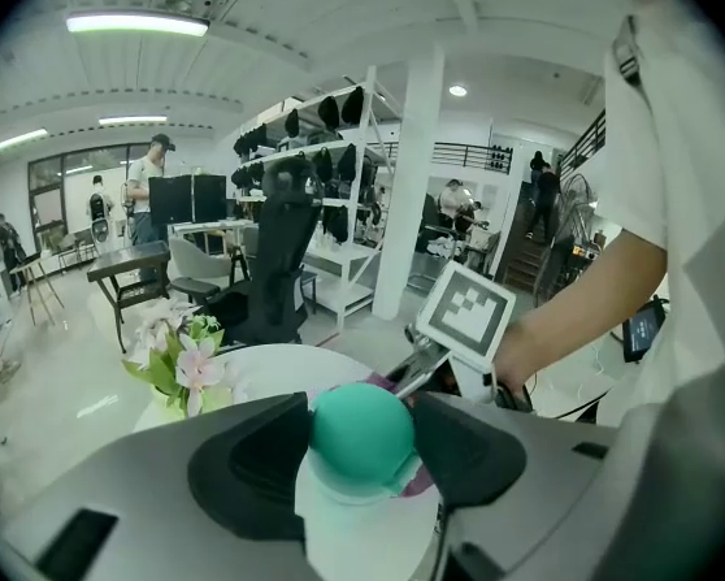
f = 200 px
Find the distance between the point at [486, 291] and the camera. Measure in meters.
Maybe 0.141m.
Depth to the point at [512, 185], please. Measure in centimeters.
Its depth is about 269.0cm.
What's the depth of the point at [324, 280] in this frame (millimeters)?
It's about 2148mm away.
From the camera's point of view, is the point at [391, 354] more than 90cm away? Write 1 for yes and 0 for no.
1
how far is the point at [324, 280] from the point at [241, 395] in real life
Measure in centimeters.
Best guess: 197.7cm.
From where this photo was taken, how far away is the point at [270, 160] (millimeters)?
1688mm, roughly.
